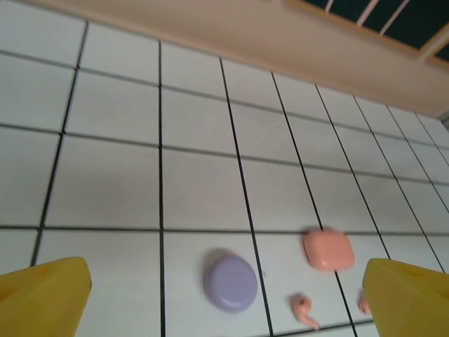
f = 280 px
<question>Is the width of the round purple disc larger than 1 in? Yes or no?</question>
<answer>Yes</answer>
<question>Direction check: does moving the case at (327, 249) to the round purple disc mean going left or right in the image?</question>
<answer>left</answer>
